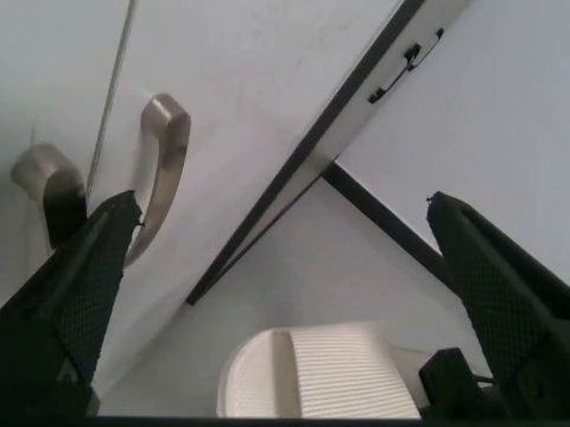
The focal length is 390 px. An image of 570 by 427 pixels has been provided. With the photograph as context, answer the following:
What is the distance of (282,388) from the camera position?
286mm

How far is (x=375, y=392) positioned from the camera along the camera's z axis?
27.7 centimetres

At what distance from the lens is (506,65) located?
95.3cm

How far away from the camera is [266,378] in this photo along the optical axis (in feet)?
0.935

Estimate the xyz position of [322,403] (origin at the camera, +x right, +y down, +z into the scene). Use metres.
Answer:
(0.024, 0.128, 0.260)

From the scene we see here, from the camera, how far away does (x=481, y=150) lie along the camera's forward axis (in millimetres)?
1062

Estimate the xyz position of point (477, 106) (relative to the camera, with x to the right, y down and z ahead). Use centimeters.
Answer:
(49.1, -27.5, 103.1)

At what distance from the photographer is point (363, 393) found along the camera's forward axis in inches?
10.76

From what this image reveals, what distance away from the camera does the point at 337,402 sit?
26.3cm

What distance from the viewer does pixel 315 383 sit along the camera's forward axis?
0.269 meters

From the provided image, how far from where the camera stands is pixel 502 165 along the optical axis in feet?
3.423

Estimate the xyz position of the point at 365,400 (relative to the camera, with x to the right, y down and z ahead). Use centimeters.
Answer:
(5.5, 13.0, 27.0)
